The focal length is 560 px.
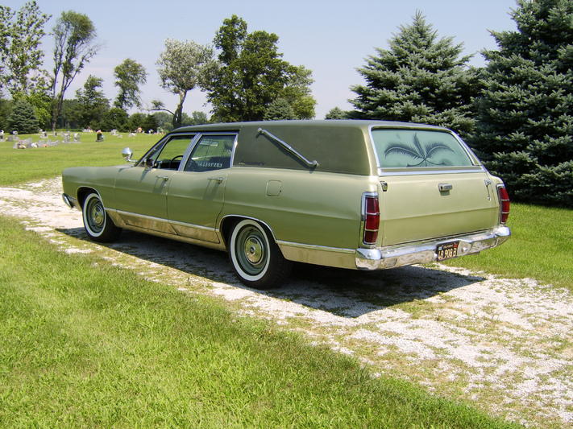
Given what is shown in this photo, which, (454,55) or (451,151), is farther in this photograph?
(454,55)

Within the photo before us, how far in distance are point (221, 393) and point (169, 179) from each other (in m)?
3.84

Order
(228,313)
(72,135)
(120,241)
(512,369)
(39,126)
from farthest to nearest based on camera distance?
(39,126), (72,135), (120,241), (228,313), (512,369)

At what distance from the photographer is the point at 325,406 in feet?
10.1

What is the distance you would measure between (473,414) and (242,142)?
12.6ft

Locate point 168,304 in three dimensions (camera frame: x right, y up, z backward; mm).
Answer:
(-1037, -790, -4875)

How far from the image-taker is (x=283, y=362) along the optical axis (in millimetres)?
3697

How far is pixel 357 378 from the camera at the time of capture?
349 centimetres

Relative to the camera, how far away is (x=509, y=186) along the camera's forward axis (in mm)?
13133

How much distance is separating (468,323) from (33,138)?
51.6 meters

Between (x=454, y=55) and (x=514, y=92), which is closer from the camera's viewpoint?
(x=514, y=92)

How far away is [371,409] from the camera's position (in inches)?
121

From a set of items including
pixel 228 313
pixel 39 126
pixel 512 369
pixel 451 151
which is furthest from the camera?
pixel 39 126

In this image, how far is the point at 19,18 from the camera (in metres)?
72.4

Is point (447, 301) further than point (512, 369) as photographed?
Yes

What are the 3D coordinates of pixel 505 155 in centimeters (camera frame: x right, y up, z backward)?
(506, 136, -1287)

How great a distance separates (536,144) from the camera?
12547 mm

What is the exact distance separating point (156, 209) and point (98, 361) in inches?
130

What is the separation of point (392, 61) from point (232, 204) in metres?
11.7

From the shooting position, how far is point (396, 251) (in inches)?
191

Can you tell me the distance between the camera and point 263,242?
573 centimetres

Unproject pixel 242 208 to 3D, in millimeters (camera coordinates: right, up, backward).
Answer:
(-453, 66, -5691)

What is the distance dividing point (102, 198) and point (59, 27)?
76872mm
